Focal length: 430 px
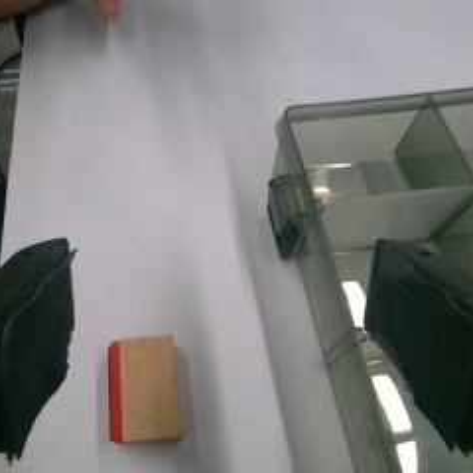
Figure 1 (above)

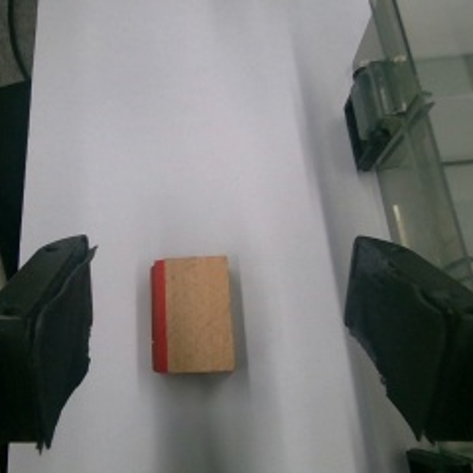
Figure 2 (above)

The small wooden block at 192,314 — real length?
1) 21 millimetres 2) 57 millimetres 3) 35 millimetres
3) 35 millimetres
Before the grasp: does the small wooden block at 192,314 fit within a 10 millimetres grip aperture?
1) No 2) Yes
1) No
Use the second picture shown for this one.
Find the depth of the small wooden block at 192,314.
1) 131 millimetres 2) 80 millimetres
1) 131 millimetres
